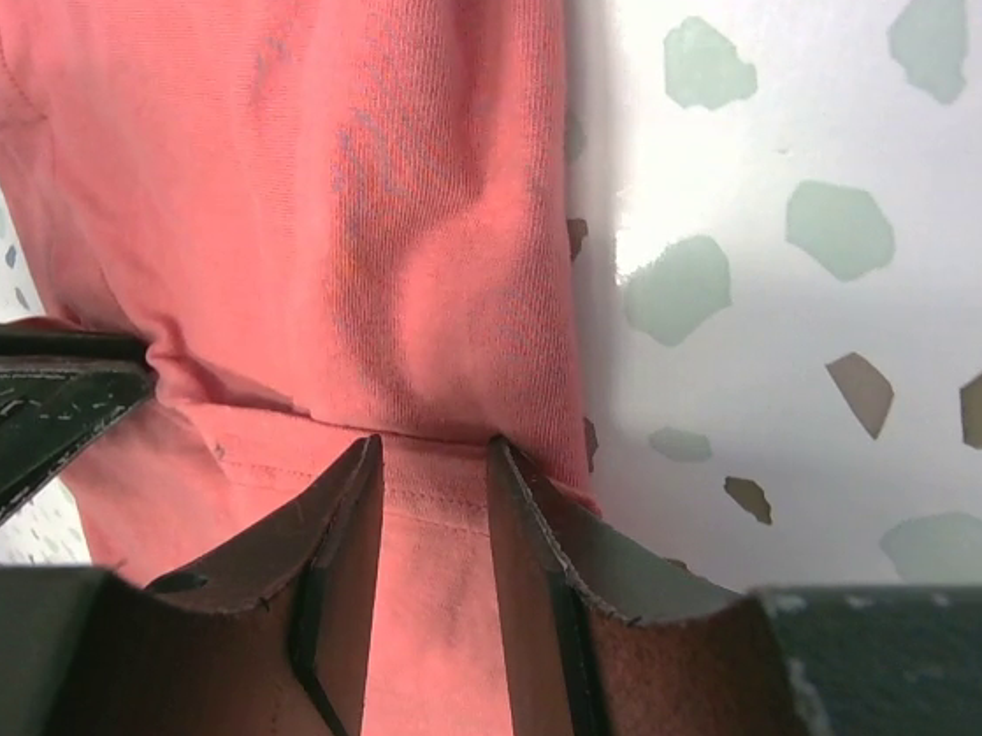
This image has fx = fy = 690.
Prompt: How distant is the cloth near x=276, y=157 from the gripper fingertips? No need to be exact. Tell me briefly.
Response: The Euclidean distance from the gripper fingertips to the cloth near x=276, y=157 is 7 centimetres.

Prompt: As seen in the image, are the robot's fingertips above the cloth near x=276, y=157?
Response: No.

